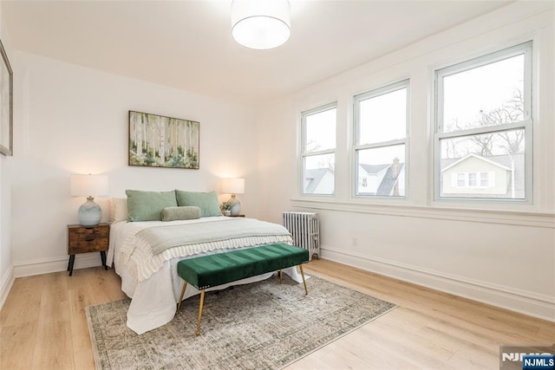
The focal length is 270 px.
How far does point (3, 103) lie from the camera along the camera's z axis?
2.47 meters

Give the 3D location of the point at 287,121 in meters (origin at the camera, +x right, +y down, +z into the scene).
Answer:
(0.17, -1.07, 4.62)

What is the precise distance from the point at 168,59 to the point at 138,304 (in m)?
2.72

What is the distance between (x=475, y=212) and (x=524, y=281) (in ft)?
2.09

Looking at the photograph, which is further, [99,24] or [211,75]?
[211,75]

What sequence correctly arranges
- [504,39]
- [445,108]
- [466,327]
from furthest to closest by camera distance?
[445,108]
[504,39]
[466,327]

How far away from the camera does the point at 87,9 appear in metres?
2.38

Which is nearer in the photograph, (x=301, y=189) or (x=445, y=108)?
(x=445, y=108)

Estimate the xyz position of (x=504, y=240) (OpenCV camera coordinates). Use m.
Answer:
(1.96, 0.48, 2.37)

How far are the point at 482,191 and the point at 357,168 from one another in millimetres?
1414

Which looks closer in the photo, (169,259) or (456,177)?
(169,259)

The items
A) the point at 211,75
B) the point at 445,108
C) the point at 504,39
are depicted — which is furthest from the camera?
the point at 211,75

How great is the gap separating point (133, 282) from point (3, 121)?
1845 millimetres

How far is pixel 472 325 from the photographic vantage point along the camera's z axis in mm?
2055

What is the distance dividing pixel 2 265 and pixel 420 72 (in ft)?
14.8

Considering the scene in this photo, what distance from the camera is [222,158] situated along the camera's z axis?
4785mm

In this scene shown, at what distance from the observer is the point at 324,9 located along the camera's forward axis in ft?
7.75

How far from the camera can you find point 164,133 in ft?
13.4

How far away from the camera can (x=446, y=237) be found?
2717 mm

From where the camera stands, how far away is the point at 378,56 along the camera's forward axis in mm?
3266

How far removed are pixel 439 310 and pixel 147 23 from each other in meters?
3.66

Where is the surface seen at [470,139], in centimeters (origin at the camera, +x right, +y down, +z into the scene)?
(187, -44, 265)

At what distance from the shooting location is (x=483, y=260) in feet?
8.13
